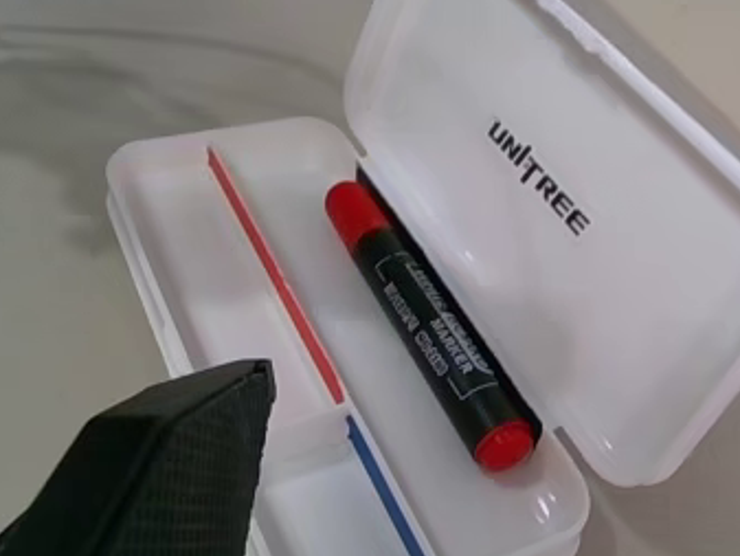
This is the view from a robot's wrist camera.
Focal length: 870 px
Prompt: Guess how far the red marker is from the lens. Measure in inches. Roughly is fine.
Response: approximately 11 inches

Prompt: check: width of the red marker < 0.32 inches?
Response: no

